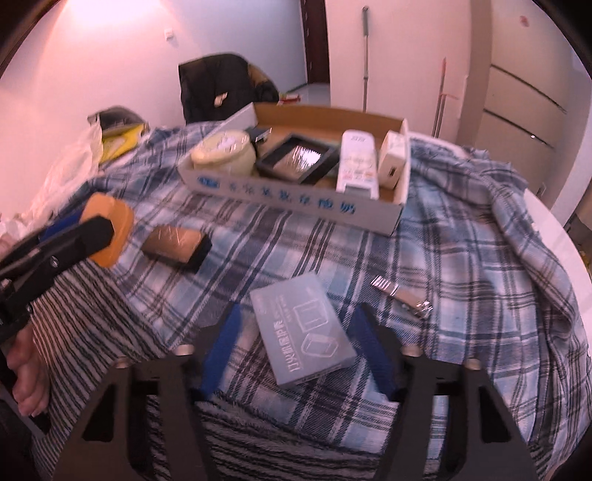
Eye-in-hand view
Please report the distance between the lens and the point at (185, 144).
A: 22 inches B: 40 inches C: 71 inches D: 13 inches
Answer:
D
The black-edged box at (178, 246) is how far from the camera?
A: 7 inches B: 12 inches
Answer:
A
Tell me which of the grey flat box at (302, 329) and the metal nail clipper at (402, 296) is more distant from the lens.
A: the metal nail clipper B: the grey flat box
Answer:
A
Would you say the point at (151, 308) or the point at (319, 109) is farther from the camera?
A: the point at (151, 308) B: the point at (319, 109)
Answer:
B
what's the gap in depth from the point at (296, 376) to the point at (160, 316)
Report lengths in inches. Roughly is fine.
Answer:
2 inches.
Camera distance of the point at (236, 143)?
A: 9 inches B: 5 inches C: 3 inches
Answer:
A
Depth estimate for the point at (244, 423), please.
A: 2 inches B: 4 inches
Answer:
B
